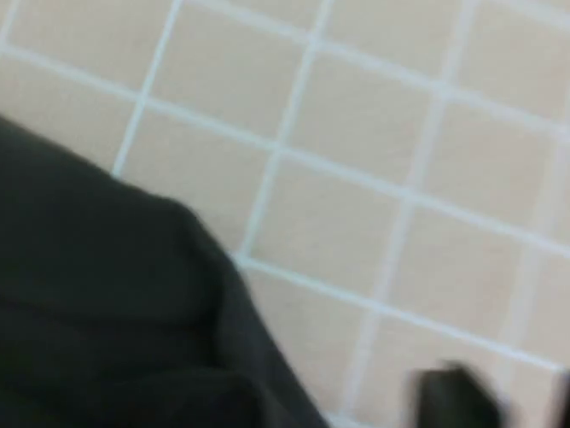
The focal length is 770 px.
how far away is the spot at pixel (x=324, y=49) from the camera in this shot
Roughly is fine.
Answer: 0.25m
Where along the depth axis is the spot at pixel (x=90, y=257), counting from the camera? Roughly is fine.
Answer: 0.23m
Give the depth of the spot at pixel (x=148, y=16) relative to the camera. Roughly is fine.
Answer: 0.24m
